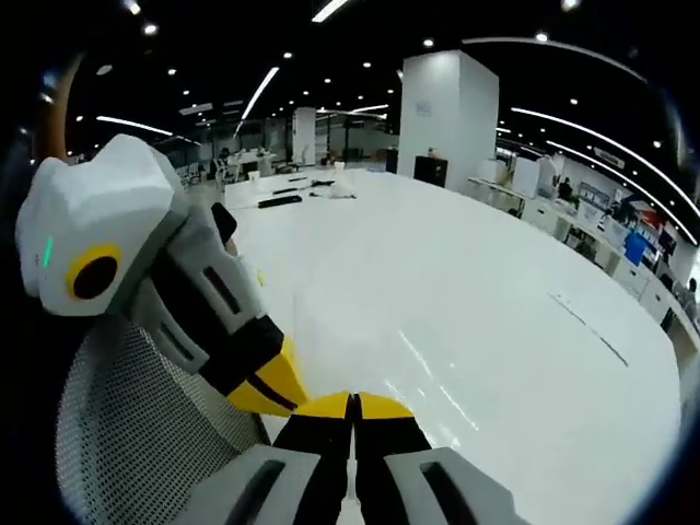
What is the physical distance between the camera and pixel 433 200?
0.948 meters

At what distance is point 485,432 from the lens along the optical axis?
17.8cm

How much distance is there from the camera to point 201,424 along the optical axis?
14.6cm

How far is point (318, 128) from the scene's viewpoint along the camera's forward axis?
4.919m

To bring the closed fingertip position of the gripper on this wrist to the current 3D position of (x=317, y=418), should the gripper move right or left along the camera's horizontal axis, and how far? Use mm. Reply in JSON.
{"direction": "left", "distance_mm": 25}

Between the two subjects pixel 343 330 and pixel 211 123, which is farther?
pixel 211 123

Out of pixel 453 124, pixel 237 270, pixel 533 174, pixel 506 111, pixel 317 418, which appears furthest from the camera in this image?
pixel 506 111

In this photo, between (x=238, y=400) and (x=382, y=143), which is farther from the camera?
(x=382, y=143)

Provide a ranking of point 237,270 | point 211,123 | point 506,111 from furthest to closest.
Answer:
point 211,123, point 506,111, point 237,270

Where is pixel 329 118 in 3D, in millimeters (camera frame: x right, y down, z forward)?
(-544, -4112, 4800)

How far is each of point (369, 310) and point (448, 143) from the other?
261.0cm

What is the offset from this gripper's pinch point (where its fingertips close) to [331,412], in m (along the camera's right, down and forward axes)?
(-0.019, 0.001, -0.041)

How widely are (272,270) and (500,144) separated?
19.419 feet

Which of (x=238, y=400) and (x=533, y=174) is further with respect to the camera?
(x=533, y=174)

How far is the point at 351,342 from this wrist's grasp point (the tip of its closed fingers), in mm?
165

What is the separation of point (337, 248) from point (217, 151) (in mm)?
6363

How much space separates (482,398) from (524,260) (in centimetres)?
49.5

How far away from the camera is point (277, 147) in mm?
5078

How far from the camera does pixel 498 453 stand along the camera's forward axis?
0.153 m

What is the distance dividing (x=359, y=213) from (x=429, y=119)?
2.434 meters

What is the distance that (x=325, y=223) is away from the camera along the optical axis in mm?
637

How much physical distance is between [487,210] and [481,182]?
1587 mm

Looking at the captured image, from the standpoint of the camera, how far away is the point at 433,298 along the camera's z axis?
373 millimetres

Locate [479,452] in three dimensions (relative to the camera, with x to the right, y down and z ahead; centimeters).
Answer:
(13.1, 17.5, 15.9)

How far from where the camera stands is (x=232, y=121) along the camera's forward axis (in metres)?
4.351

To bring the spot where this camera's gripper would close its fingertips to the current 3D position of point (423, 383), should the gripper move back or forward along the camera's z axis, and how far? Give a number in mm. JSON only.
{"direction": "forward", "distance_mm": 112}

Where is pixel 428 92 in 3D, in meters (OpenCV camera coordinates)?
(0.933, -2.285, 1.990)
